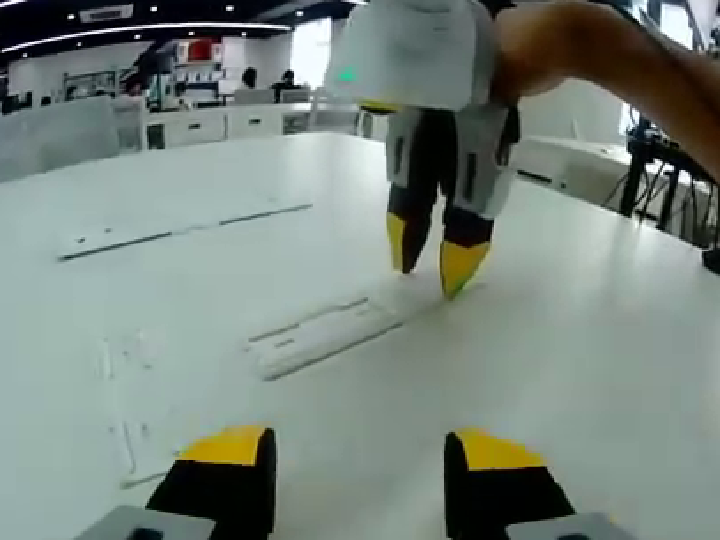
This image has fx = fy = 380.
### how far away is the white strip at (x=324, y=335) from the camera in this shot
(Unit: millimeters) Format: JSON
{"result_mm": 221}

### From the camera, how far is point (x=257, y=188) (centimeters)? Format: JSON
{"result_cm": 49.9}

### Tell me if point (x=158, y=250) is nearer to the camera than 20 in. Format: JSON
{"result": true}

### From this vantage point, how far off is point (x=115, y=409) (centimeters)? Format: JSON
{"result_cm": 14.7}

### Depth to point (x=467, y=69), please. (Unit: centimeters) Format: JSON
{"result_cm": 15.3}

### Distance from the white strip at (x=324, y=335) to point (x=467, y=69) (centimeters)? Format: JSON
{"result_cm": 16.5}

